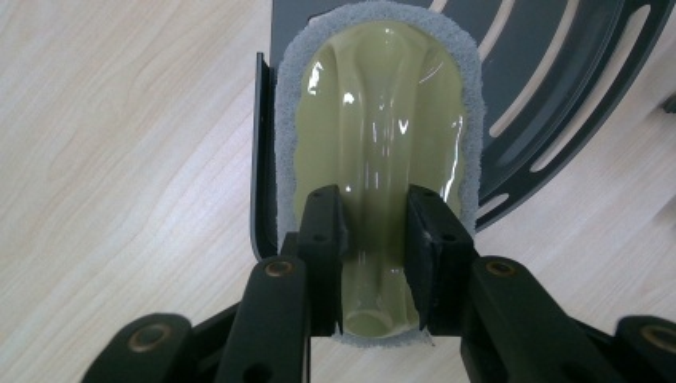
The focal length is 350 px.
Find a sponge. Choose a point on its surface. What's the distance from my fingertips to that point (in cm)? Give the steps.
Where the fingertips would meet: at (367, 214), depth: about 11.4 cm
Sponge: at (327, 153), depth: about 11.1 cm
Forward = object depth - fingertip depth = 11.1 - 11.4 = -0.3 cm
Right of the fingertips: about -1.3 cm
Down from the fingertips: about -1.9 cm
Straight-line distance = sqrt(forward^2 + right^2 + down^2) = sqrt((-0.3)^2 + (-1.3)^2 + (-1.9)^2) = 2.3 cm
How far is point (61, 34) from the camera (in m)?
0.21
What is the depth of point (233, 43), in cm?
21.3
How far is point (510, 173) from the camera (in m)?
0.23
